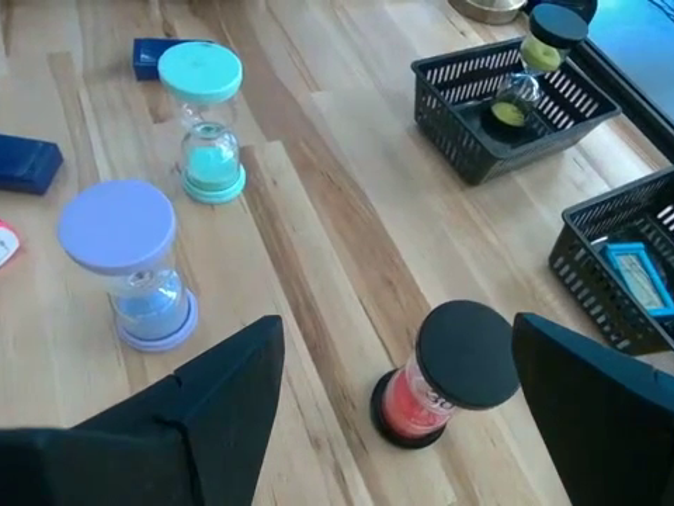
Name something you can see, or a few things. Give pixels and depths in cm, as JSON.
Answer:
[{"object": "black-capped red hourglass", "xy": [447, 373], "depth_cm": 17.7}]

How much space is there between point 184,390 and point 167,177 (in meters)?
0.292

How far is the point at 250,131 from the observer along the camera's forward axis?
1.207ft

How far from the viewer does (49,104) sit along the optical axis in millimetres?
352

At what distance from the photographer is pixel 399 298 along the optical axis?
307mm

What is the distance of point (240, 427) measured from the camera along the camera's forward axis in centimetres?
7.8

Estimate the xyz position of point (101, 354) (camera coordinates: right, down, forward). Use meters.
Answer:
(-0.132, 0.057, 0.262)

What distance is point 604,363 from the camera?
75 mm

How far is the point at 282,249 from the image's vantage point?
1.033 ft

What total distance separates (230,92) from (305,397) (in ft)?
0.584

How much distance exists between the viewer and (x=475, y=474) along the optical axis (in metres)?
0.253

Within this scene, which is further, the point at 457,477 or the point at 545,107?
the point at 545,107

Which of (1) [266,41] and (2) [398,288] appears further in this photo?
(1) [266,41]

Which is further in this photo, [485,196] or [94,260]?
[485,196]

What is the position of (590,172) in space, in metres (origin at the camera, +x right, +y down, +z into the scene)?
(0.235, -0.075, 0.404)

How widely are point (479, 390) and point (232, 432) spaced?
0.127 metres

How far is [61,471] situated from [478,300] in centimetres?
30.3

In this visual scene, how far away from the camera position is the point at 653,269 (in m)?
0.328
